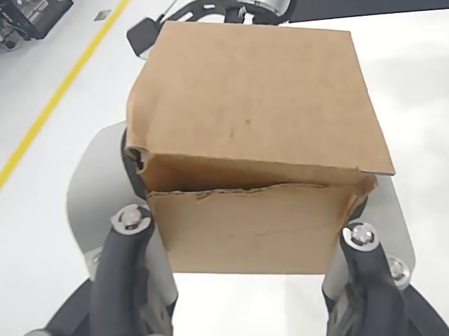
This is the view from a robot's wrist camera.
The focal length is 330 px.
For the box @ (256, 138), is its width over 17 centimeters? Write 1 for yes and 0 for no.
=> 0
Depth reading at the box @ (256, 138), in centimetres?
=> 10.3 centimeters.
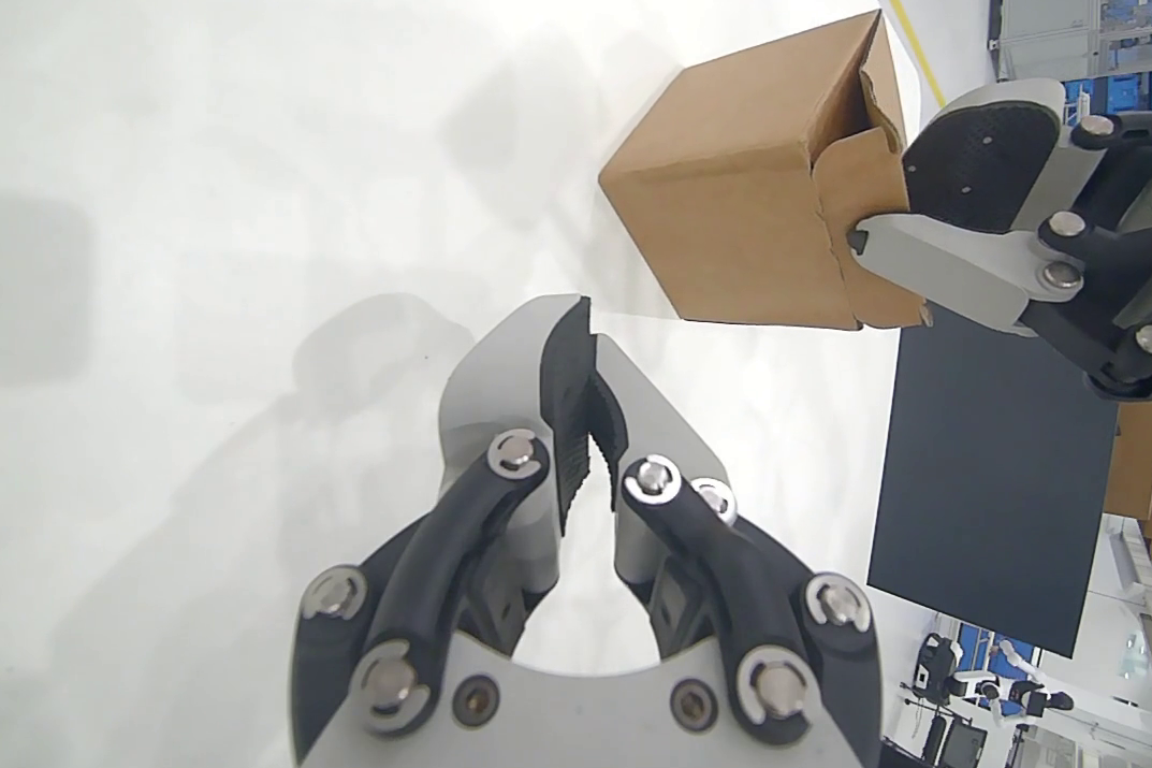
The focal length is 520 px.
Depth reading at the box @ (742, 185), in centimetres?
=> 16.1 centimeters.
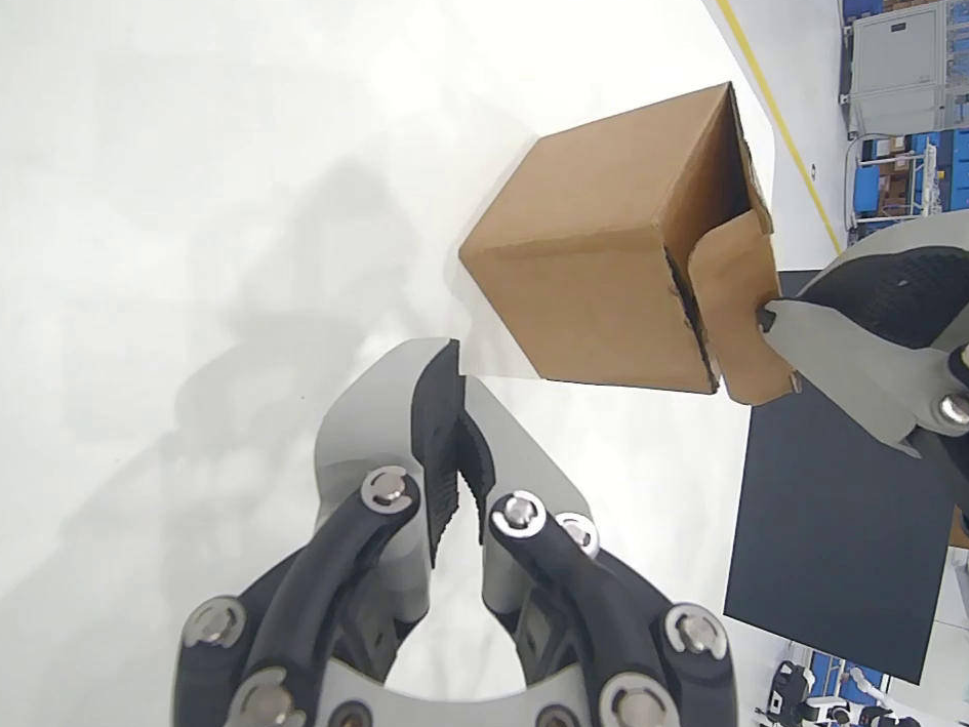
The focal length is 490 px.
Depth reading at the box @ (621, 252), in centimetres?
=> 14.8 centimeters.
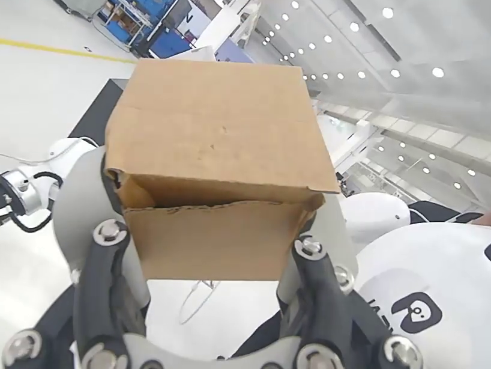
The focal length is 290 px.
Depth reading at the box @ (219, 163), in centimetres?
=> 10.0 centimeters.
